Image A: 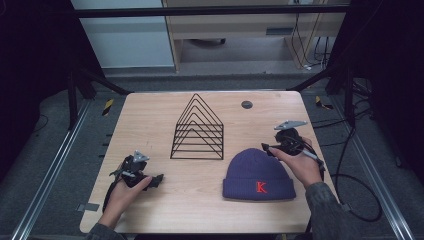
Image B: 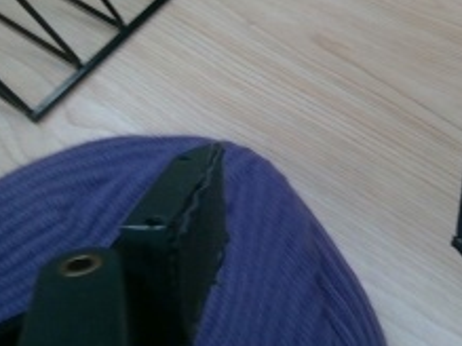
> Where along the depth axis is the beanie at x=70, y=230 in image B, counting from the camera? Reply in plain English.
The beanie at x=70, y=230 in image B has a depth from the camera of 19.6 cm.
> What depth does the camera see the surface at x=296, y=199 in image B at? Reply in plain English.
Looking through the camera, the surface at x=296, y=199 in image B is about 19.3 cm away.
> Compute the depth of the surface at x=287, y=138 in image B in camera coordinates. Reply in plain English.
The z-distance from the camera to the surface at x=287, y=138 in image B is 21.4 cm.
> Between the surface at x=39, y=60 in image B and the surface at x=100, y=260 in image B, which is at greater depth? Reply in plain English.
Seen from the camera, of the surface at x=39, y=60 in image B and the surface at x=100, y=260 in image B the further one is the surface at x=39, y=60 in image B.
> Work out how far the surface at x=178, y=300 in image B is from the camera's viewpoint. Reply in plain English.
Relative to the camera, the surface at x=178, y=300 in image B sits at a depth of 7.5 cm.
